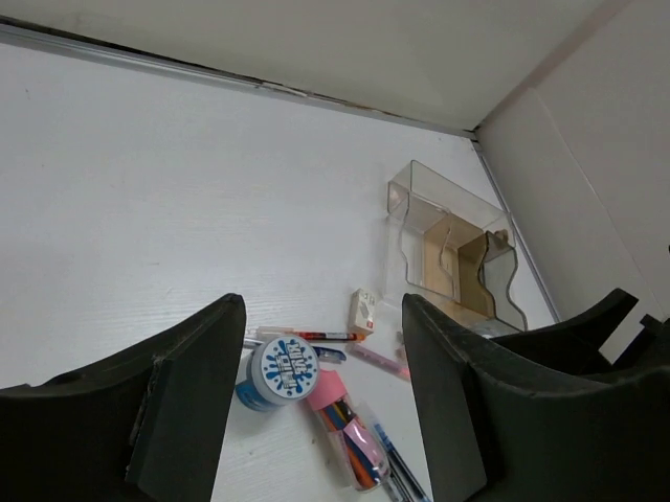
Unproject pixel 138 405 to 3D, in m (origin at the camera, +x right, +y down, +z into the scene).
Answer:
(-0.034, 0.026, 0.070)

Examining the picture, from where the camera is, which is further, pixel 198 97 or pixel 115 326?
pixel 198 97

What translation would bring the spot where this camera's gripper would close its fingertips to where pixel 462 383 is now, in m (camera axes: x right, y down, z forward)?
(0.029, 0.007, -0.073)

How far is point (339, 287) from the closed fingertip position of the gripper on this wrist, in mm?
398

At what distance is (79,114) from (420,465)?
0.57m

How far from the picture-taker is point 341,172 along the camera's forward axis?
2.126 feet

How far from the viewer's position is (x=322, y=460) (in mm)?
433

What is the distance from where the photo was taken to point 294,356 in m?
0.39

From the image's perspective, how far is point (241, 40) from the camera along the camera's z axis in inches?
22.75

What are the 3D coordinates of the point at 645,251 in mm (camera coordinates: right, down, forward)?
(548, -10, 722)

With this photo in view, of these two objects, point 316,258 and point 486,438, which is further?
point 316,258

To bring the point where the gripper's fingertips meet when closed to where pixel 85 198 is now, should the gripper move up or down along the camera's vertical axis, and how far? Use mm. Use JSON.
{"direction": "up", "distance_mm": 77}

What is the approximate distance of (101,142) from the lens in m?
0.46

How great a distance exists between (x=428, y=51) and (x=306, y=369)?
59.3 cm

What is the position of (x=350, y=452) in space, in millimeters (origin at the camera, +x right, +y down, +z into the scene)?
(12, 200, 417)

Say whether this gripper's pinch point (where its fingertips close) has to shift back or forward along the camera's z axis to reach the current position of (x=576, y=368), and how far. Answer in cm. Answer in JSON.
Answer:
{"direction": "forward", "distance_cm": 15.8}

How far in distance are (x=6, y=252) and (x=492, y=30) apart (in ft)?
2.54

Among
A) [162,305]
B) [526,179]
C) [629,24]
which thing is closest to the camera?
[162,305]

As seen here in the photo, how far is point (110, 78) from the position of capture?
499 mm

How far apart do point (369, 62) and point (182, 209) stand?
0.42 m

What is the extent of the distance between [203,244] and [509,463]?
0.45 metres

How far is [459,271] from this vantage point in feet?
2.27

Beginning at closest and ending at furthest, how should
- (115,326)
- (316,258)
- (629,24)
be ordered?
(115,326) → (316,258) → (629,24)

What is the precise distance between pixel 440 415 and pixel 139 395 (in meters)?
0.06

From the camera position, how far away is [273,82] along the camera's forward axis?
663 mm

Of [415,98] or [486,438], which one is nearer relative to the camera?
[486,438]

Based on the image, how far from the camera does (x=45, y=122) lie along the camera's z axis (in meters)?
0.43
